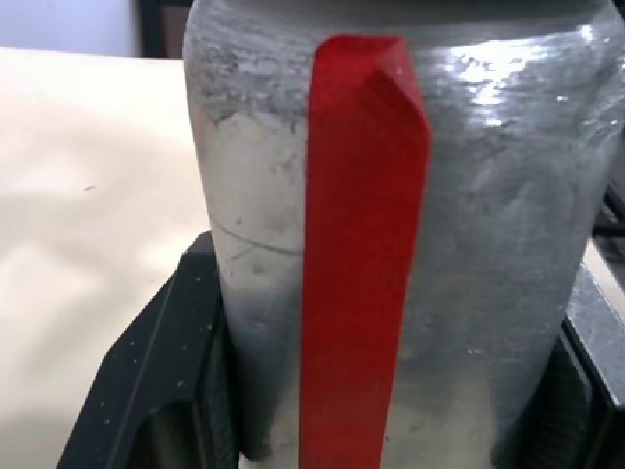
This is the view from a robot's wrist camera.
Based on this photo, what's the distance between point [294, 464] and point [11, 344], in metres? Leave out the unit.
0.248
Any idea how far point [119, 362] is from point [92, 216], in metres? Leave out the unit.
0.320
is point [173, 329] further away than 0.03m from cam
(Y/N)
Y.
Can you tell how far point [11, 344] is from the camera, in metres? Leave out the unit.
0.270
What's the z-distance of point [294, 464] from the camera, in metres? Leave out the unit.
0.069
